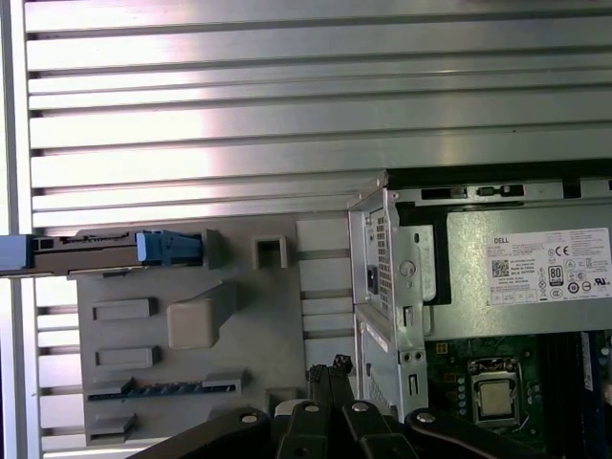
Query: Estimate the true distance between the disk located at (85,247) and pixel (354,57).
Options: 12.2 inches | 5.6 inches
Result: 12.2 inches
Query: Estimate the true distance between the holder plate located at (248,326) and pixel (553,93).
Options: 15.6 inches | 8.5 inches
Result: 15.6 inches
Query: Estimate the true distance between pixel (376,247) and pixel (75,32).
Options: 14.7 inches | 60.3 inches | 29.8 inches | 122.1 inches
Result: 14.7 inches
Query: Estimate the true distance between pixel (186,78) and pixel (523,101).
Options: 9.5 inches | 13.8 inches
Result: 13.8 inches
